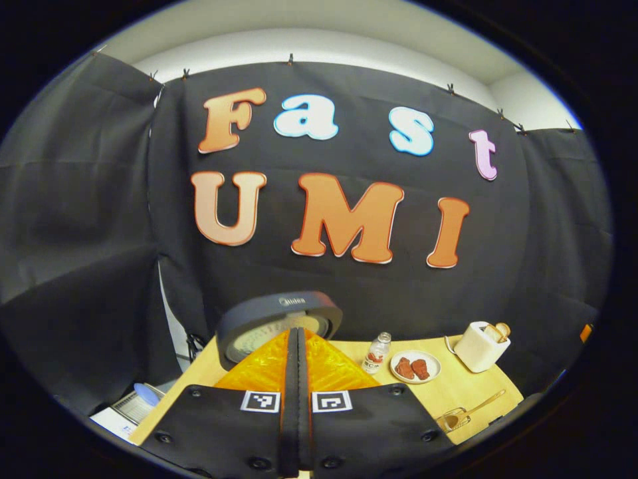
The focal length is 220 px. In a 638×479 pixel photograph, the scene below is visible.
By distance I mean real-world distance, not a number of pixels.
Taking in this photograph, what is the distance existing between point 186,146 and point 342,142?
561mm

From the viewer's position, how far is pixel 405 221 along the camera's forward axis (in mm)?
655

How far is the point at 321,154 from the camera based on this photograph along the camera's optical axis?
619 millimetres

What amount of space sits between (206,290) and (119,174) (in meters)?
0.633

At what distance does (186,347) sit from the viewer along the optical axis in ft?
3.070

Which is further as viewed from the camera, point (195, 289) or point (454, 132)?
point (195, 289)

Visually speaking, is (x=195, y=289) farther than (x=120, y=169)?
Yes

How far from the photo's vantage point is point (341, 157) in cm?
62.1

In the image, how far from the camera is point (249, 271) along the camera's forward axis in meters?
0.688

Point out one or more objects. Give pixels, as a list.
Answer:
- rice cooker (279, 322)
- wooden spoon (474, 409)

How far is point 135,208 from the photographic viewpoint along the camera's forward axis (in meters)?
0.575

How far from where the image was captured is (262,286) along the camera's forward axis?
27.38 inches

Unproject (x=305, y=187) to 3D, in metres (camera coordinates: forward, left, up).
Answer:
(0.630, 0.039, 0.178)

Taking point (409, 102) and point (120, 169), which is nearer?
point (120, 169)

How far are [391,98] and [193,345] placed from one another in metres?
1.677

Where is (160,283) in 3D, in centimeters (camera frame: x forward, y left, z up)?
(75.1, 71.3, -22.8)

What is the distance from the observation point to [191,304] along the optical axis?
809 mm

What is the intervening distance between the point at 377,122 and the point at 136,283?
1.114 m
